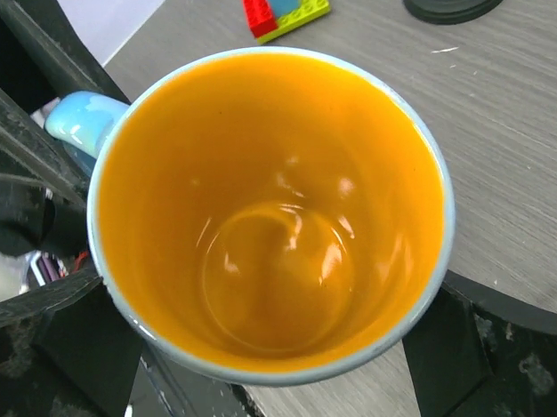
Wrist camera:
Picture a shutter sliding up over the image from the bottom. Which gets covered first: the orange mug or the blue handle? the orange mug
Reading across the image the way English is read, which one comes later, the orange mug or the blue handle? the orange mug
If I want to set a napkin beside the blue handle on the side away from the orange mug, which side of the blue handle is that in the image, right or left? left
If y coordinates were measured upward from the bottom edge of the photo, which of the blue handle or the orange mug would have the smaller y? the orange mug
